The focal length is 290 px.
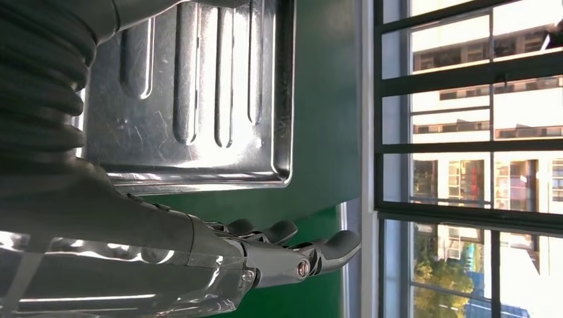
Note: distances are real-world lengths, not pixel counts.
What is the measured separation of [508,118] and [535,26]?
788 millimetres

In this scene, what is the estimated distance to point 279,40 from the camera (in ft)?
1.123

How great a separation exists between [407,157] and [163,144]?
3152 millimetres

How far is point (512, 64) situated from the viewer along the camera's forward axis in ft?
7.921

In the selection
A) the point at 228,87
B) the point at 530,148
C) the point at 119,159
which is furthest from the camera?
the point at 530,148

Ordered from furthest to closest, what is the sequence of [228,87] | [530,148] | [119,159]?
1. [530,148]
2. [228,87]
3. [119,159]

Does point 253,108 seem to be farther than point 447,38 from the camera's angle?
No

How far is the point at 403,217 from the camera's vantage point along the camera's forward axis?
2.927 m

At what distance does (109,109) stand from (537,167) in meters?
3.232

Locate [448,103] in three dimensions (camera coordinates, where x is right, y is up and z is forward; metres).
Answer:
(1.644, 0.582, 2.789)

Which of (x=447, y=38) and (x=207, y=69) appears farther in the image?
(x=447, y=38)

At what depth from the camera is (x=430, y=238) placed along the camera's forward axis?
2.947 meters

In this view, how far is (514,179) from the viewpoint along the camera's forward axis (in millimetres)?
2517

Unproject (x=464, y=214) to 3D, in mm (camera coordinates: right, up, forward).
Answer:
(1714, -489, 2652)

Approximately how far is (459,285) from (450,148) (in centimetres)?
136.4

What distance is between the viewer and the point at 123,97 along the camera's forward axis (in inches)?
8.00

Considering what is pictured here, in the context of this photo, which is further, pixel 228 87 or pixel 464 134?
pixel 464 134

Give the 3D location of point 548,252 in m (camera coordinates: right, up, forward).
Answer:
(2.266, -0.766, 2.405)

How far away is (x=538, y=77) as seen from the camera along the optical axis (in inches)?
92.25

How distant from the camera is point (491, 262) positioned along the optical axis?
8.630 feet

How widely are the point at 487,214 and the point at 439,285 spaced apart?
899 millimetres

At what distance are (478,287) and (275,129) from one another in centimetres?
328.0

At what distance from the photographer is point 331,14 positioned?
63.5 cm
